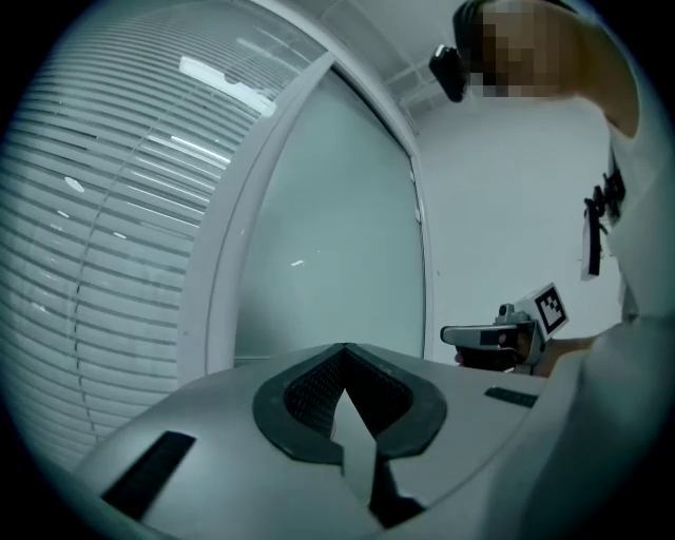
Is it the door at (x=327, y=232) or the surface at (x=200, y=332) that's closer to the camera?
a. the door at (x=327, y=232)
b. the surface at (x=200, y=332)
b.
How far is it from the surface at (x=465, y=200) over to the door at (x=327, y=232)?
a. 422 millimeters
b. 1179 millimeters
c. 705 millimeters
b.
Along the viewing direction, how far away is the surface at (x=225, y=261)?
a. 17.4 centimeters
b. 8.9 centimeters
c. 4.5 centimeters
a.
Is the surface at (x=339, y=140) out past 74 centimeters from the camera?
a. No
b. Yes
a.
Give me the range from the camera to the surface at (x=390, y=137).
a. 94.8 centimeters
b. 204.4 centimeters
a.
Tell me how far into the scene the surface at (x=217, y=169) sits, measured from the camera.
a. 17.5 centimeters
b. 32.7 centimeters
a.
